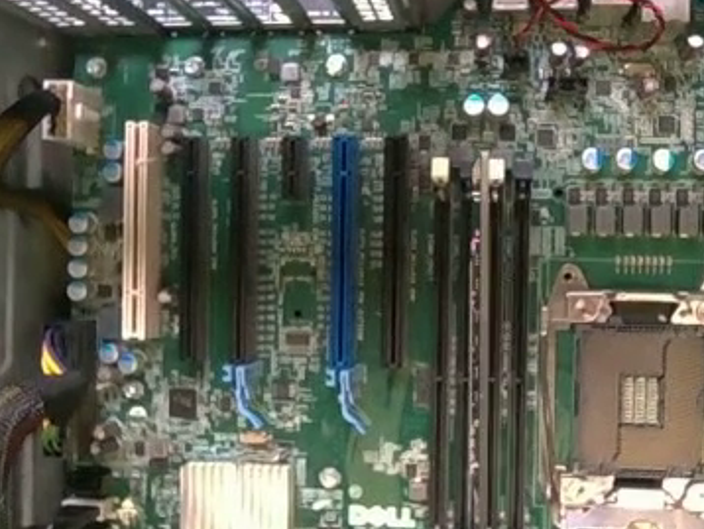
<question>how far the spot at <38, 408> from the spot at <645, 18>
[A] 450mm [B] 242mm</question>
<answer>[B] 242mm</answer>
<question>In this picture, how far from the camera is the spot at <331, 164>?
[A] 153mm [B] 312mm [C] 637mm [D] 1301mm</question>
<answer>[B] 312mm</answer>
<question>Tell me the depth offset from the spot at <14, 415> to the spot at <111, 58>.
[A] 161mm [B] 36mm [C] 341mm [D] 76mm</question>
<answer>[D] 76mm</answer>
